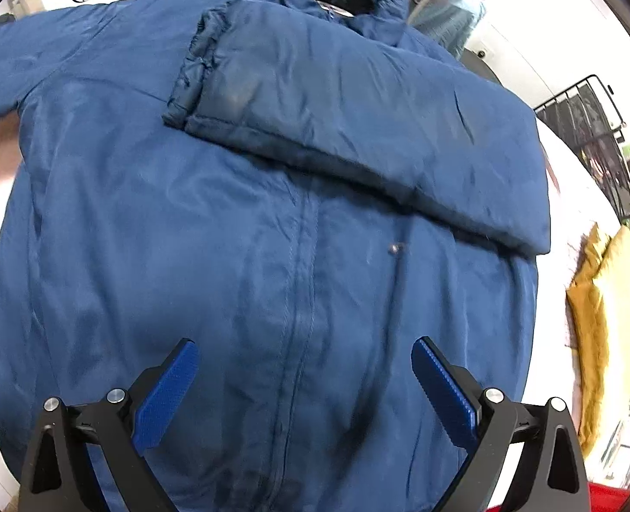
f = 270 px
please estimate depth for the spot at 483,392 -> 6 cm
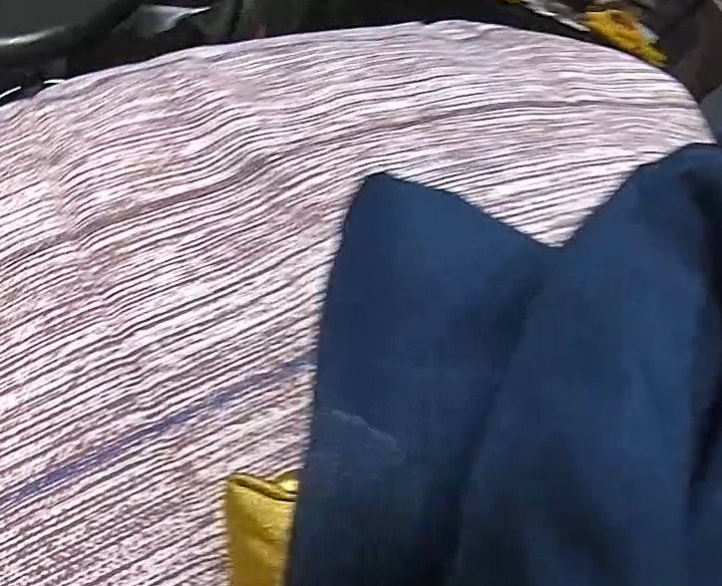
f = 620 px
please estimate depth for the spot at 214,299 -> 23 cm
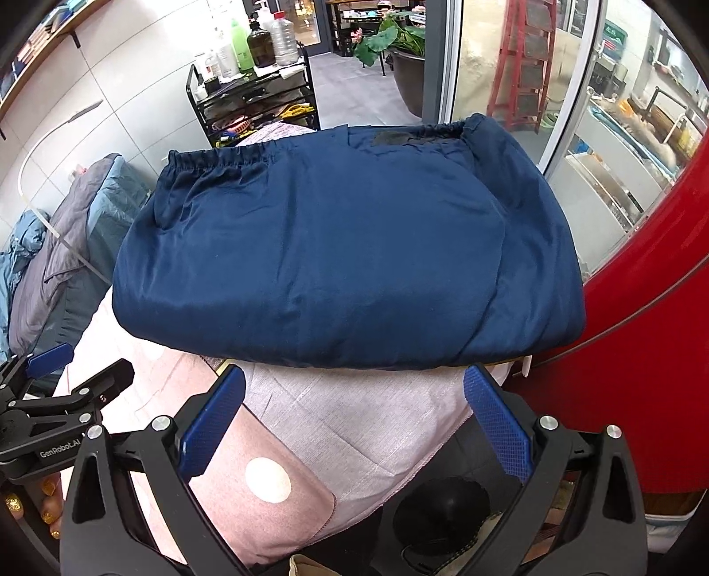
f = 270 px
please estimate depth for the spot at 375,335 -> 22 cm
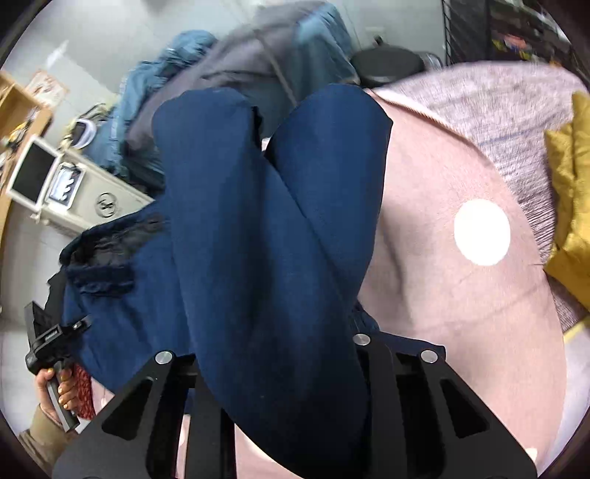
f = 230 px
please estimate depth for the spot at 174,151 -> 7 cm
